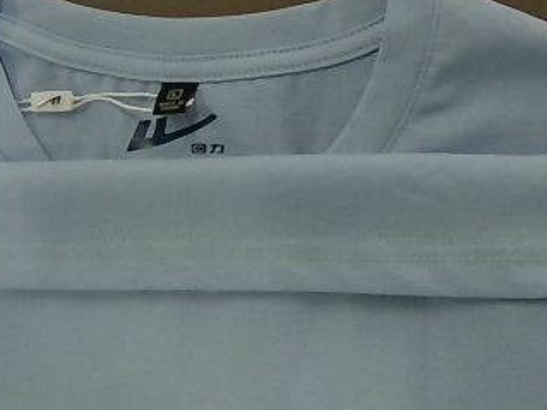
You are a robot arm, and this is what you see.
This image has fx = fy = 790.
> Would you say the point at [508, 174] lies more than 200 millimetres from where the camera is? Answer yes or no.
yes
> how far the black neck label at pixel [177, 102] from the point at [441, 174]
approximately 103 millimetres
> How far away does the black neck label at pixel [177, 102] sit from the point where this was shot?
approximately 299 millimetres
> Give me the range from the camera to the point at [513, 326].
approximately 268 millimetres
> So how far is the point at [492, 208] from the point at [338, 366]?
approximately 78 millimetres
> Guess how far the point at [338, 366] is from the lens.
approximately 285 millimetres
